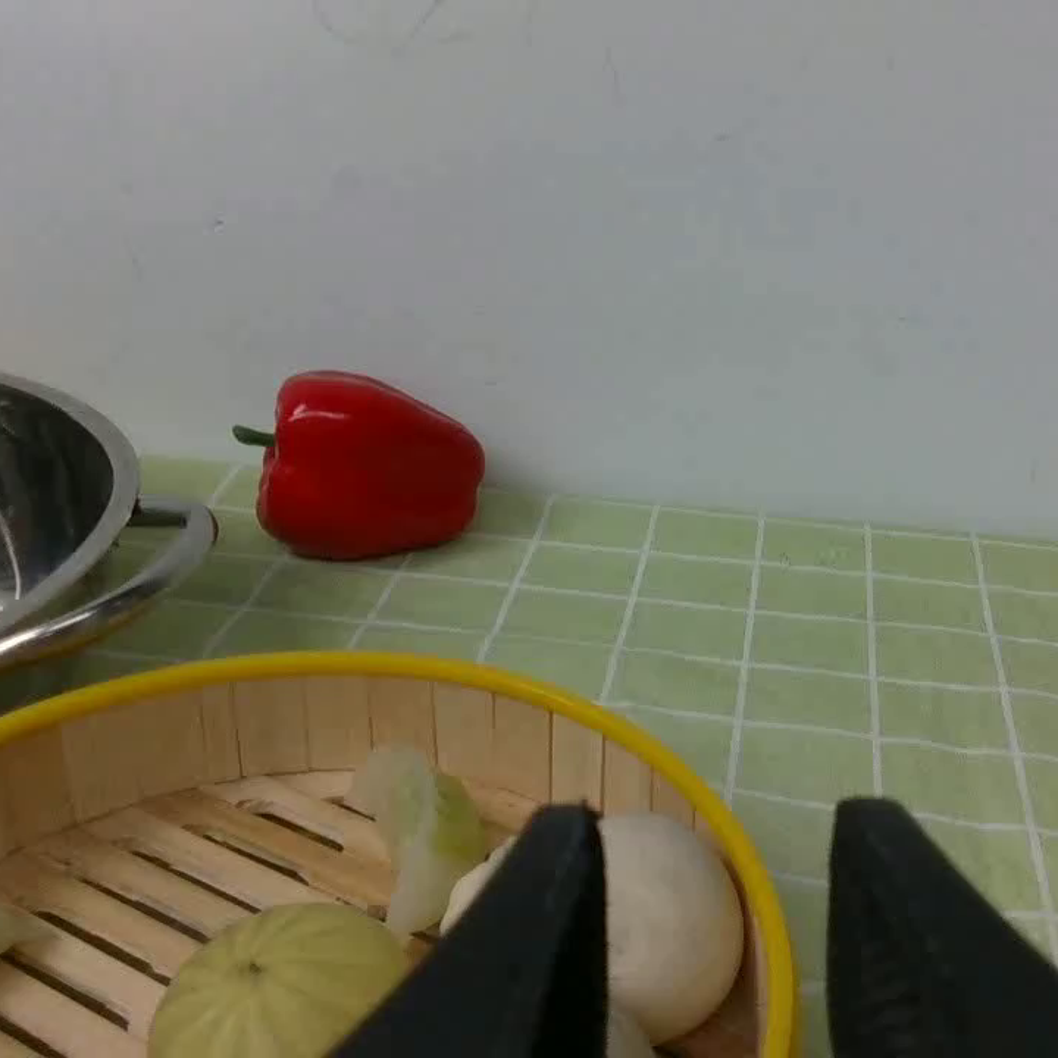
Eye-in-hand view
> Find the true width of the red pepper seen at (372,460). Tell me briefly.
8.8 cm or so.
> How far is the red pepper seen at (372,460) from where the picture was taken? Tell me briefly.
About 52.4 cm from the camera.
